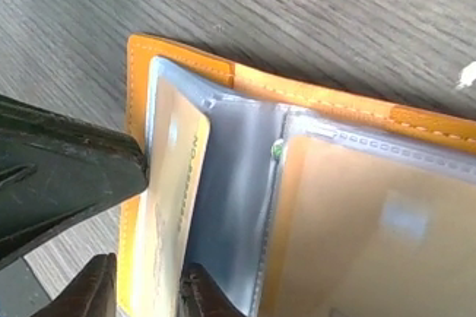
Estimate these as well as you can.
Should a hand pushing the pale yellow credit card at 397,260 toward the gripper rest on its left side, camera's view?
no

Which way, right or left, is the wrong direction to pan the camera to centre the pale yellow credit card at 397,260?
left

